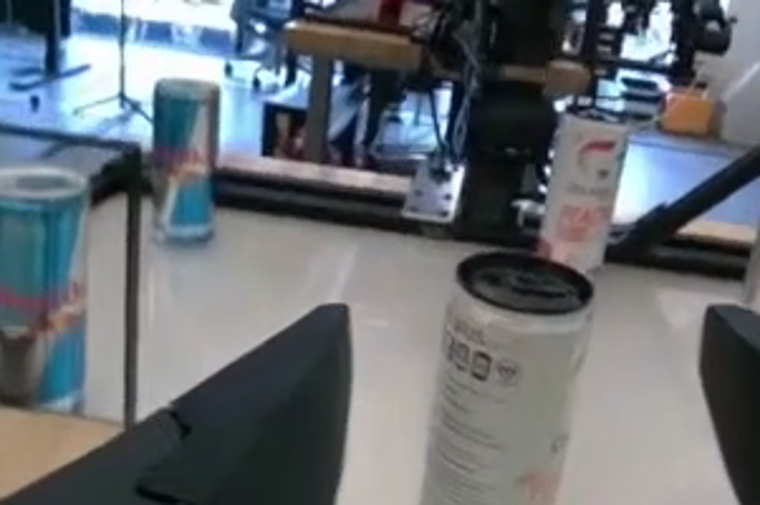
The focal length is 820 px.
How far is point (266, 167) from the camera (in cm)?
88.2
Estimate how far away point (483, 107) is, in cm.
74.0
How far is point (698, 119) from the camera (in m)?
4.75
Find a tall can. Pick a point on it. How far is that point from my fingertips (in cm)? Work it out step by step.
Where the fingertips would meet: at (527, 342), depth ≈ 11.0 cm
Tall can: at (498, 445), depth ≈ 30.9 cm
Ahead = object depth - fingertip depth = 30.9 - 11.0 = 19.9 cm
Right of the fingertips ≈ 0.8 cm
Down from the fingertips ≈ 7.4 cm
Total distance = √(ahead² + right² + down²) = √(19.9² + 0.8² + 7.4²) = 21.2 cm
